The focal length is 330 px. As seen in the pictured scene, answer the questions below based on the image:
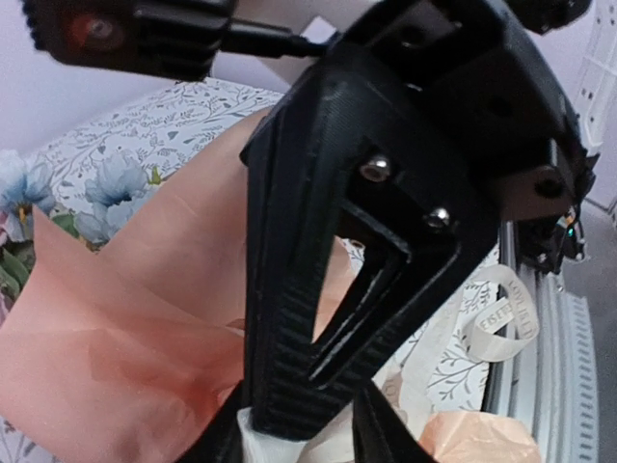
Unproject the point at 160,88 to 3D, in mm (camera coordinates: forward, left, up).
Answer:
(654, 330, 316)

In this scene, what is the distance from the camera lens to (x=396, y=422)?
66mm

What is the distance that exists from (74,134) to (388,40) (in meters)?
0.605

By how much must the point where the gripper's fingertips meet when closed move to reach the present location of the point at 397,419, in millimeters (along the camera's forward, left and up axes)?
(-26, -22, 6)

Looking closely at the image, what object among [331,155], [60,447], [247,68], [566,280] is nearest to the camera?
[331,155]

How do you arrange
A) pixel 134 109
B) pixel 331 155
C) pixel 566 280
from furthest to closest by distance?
pixel 134 109
pixel 566 280
pixel 331 155

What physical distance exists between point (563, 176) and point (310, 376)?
76mm

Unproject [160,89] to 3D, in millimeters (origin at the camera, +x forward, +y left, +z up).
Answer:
(648, 327, 311)

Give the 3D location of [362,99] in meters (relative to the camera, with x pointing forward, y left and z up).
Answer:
(0.062, -0.011, 0.025)

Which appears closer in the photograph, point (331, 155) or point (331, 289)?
point (331, 155)

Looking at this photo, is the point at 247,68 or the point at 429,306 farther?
the point at 247,68

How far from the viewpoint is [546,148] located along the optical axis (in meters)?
0.060

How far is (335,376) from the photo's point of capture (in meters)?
0.068

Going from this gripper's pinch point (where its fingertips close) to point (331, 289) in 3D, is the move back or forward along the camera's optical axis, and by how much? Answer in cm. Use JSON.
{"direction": "forward", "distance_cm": 8.7}

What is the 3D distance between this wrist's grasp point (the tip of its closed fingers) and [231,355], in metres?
0.101

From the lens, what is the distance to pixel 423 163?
0.069 m

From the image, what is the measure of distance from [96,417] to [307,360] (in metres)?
0.143

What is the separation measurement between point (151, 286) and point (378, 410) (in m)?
0.160

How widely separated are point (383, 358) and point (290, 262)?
3.4 cm

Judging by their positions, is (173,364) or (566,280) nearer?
(173,364)

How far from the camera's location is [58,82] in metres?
0.432

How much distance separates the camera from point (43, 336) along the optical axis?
0.474ft

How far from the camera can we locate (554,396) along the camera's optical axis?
0.214m

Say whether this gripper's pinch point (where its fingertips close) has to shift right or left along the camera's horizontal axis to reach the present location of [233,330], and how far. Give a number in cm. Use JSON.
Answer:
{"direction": "left", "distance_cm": 4.2}

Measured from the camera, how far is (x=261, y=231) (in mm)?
76

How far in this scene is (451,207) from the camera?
0.074 metres

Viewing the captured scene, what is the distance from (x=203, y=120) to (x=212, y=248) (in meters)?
0.420
